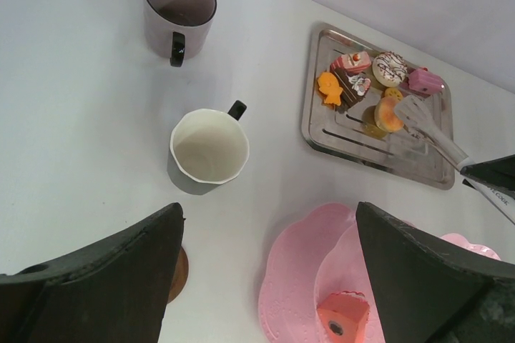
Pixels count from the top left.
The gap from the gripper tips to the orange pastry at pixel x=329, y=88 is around 16.9 in.
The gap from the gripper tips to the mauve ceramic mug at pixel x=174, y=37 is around 12.3 in.
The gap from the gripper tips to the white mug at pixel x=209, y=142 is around 10.2 in.
